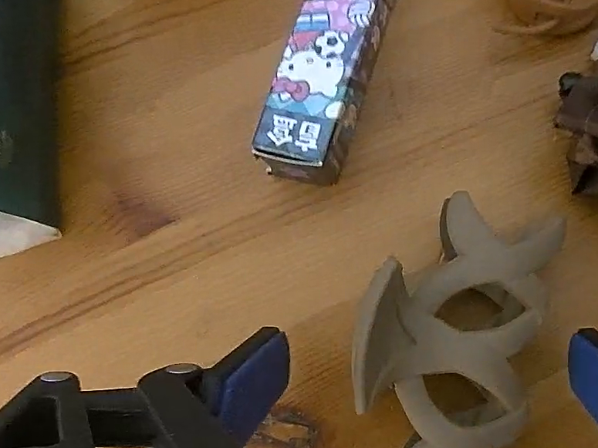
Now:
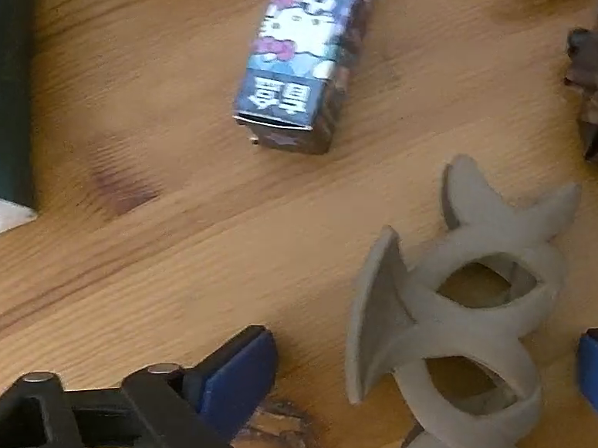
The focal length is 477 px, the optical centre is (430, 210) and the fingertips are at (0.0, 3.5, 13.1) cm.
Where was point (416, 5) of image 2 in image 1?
[420, 46]
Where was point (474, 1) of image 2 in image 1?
[474, 42]
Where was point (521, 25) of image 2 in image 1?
[518, 66]
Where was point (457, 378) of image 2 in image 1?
[451, 392]
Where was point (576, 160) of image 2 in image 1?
[564, 195]
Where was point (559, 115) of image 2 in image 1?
[550, 153]
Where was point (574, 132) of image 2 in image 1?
[564, 169]
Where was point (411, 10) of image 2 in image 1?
[415, 51]
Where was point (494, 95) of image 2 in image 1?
[490, 132]
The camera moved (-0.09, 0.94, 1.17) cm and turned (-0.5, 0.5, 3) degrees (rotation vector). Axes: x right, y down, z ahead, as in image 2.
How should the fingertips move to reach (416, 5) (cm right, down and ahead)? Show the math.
In image 1: (420, 46)
Lens distortion: too large to triangulate
Depth: about 14.0 cm
Right of the camera: about -0.4 cm
Down from the camera: about -6.4 cm
Offset = (right, down, depth) - fingertips = (-0.4, -6.4, 14.0) - (0.0, 3.5, 13.1) = (-0.4, -9.9, 0.9) cm
Between the fingers? no
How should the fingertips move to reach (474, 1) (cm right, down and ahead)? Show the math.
In image 1: (474, 42)
Lens distortion: too large to triangulate
Depth: about 14.1 cm
Right of the camera: about 1.4 cm
Down from the camera: about -6.7 cm
Offset = (right, down, depth) - fingertips = (1.4, -6.7, 14.1) - (0.0, 3.5, 13.1) = (1.4, -10.2, 1.0) cm
Between the fingers? no
